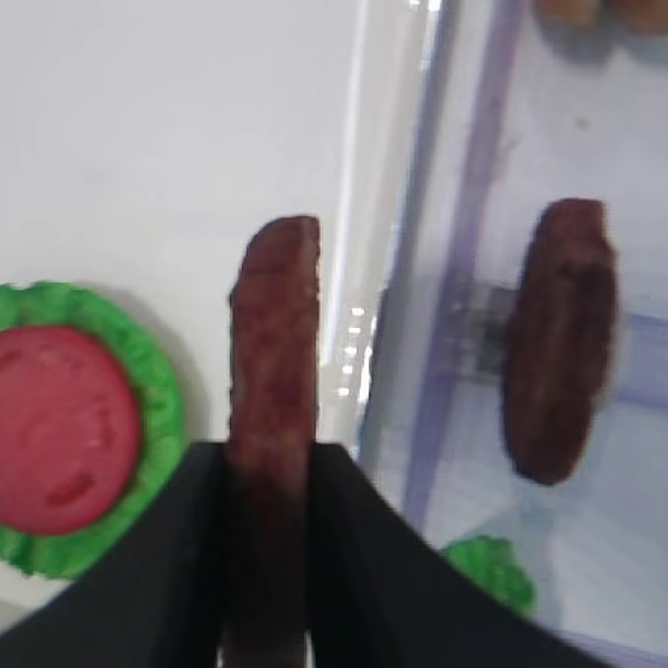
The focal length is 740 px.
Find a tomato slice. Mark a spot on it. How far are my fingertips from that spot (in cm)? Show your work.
Where the fingertips would meet: pixel (264, 490), depth ~ 12.2 cm
Tomato slice: pixel (43, 422), depth ~ 28.8 cm
Forward = object depth - fingertip depth = 28.8 - 12.2 = 16.6 cm
Right of the fingertips ~ -8.7 cm
Down from the fingertips ~ 0.7 cm
Straight-line distance = sqrt(forward**2 + right**2 + down**2) = sqrt(16.6**2 + (-8.7)**2 + 0.7**2) = 18.8 cm
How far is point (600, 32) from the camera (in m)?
0.277
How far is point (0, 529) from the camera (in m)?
0.306
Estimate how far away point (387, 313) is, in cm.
29.6
